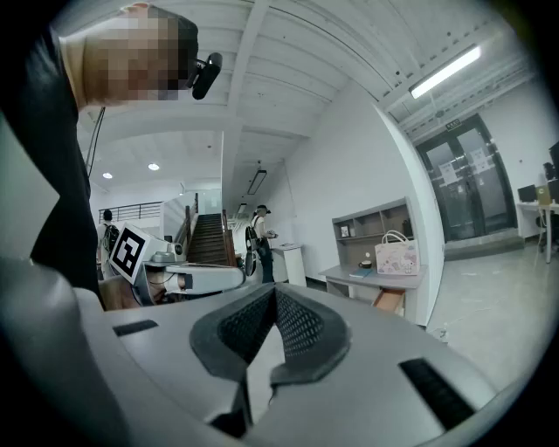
1. Where along the depth axis is point [258, 101], counting from the camera? Round it. Tell me briefly.
Roughly 138 cm.
2. I want the one farther from the camera, point [362, 293] or point [180, 225]. Answer in a sentence.
The farther one is point [180, 225].
3. What's the depth of point [238, 158] in this frame? Round it. Tell me briefly.
Looks like 250 cm.
